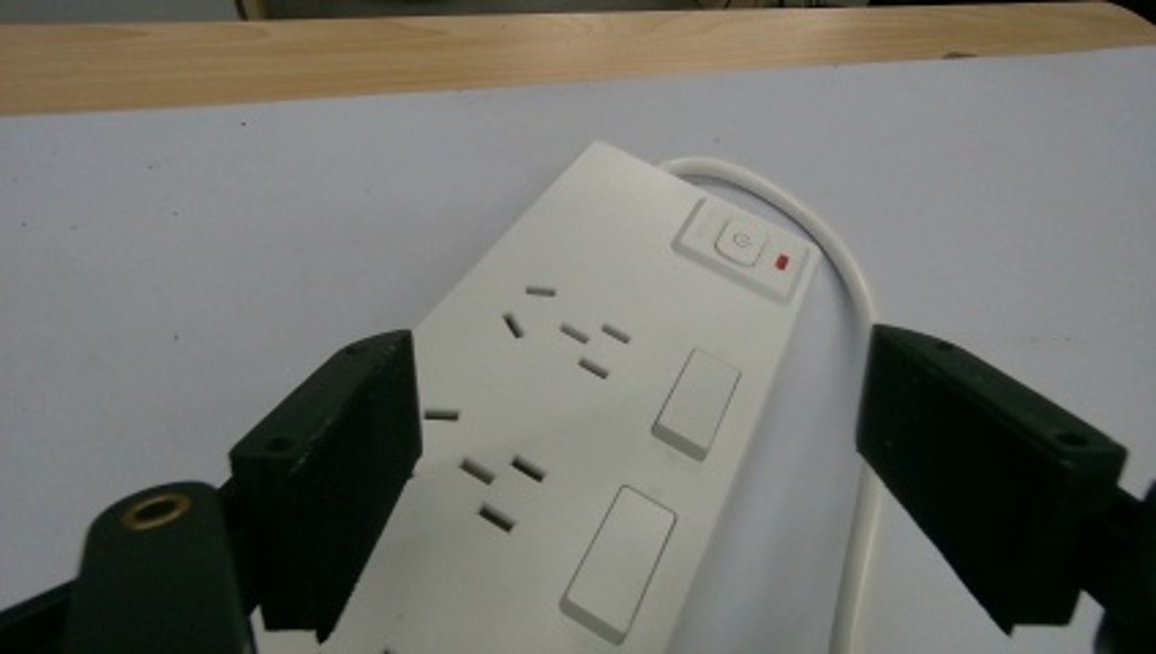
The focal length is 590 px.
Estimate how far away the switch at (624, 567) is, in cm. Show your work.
Actual span ≈ 1.3 cm
Edge pixels: (590, 550), (648, 580)
Span in the image = sqrt((648 - 590)^2 + (580 - 550)^2) = 65 px
Depth = focal length * actual span / span in the image = 590 * 1.3 / 65 = 11.8 cm
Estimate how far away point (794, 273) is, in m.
0.178
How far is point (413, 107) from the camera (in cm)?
23.6
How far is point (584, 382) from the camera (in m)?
0.146
